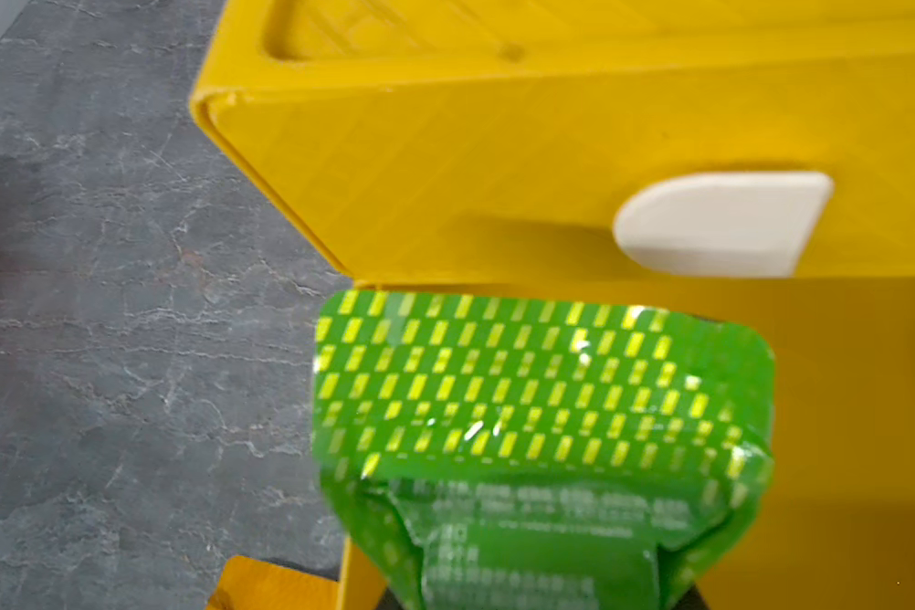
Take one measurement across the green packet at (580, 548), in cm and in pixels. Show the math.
True span ≈ 5.1 cm
Edges: (358, 545), (725, 551)
Apparent span = √((725 - 358)² + (551 - 545)²) = 367 px
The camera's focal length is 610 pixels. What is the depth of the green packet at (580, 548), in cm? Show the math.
Distance from the camera = focal length × true span / apparent span = 610 × 5.1 / 367 = 8.5 cm
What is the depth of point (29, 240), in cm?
39.0
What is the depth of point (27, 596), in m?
0.293
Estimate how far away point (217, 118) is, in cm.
10.9
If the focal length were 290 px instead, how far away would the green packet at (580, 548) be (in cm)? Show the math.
Distance from the camera = focal length × true span / apparent span = 290 × 5.1 / 367 = 4.0 cm
